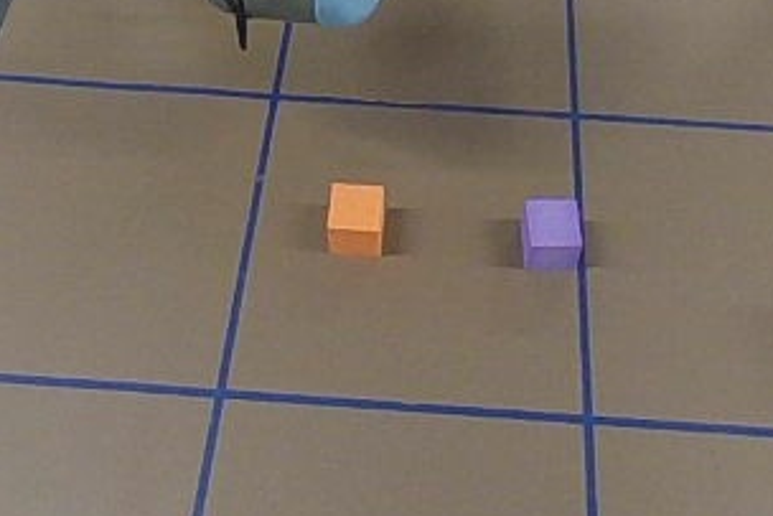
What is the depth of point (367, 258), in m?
1.113
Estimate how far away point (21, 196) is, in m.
1.157
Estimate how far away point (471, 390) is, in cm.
102.1
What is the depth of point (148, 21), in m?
1.324
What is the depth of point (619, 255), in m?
1.117
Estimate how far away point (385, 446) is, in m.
0.985
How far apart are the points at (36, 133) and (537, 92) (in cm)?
65.6
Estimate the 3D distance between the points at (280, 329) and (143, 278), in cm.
17.5
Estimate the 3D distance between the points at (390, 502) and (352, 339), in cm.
18.1
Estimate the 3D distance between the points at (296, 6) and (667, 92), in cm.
58.3
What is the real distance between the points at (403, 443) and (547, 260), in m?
0.269
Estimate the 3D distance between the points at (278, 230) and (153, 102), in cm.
26.0
